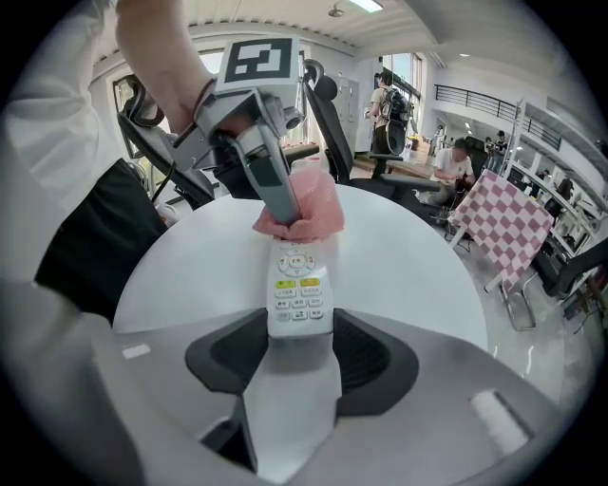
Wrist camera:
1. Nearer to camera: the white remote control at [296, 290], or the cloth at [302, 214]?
Measured from the camera, the closer of the white remote control at [296, 290] and the cloth at [302, 214] is the white remote control.
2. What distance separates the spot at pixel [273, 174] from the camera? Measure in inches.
The camera is separated from the spot at pixel [273, 174] by 4.6in.
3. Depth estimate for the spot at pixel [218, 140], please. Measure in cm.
Measured from the camera, the spot at pixel [218, 140] is 11.0cm away.
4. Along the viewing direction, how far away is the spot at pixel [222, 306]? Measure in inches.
In this image, the depth of the spot at pixel [222, 306] is roughly 5.0in.
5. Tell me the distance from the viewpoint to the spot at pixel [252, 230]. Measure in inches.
Seen from the camera, the spot at pixel [252, 230] lies at a depth of 8.4in.
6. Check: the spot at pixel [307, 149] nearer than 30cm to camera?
Nope.
